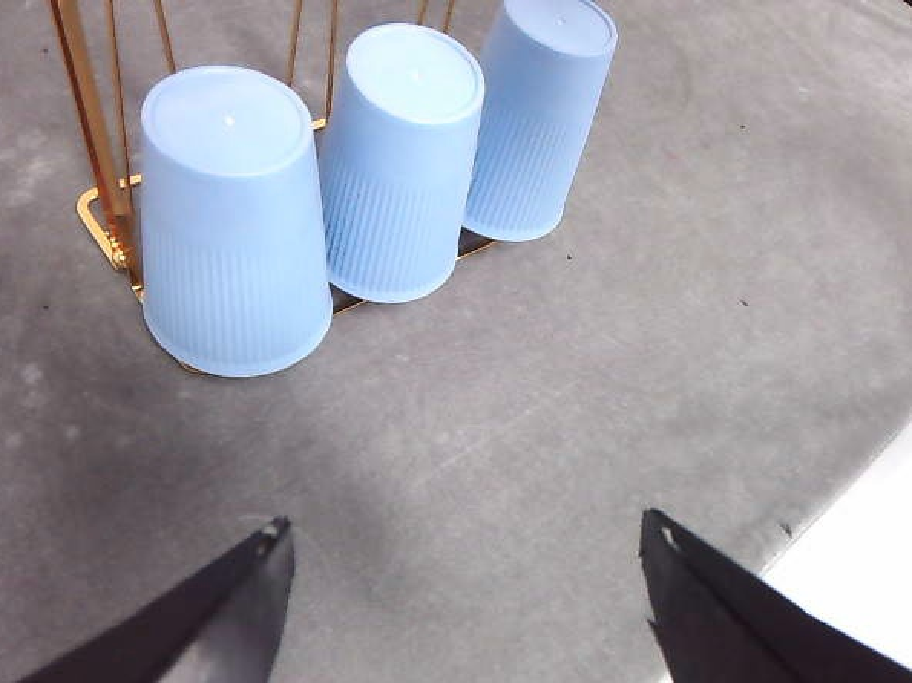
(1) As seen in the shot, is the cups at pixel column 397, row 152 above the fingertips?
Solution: yes
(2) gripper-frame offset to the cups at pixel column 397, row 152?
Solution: left: 2.9 centimetres, up: 5.5 centimetres, forward: 18.5 centimetres
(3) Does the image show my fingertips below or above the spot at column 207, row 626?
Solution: above
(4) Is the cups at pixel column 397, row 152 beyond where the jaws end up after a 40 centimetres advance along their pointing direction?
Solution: no
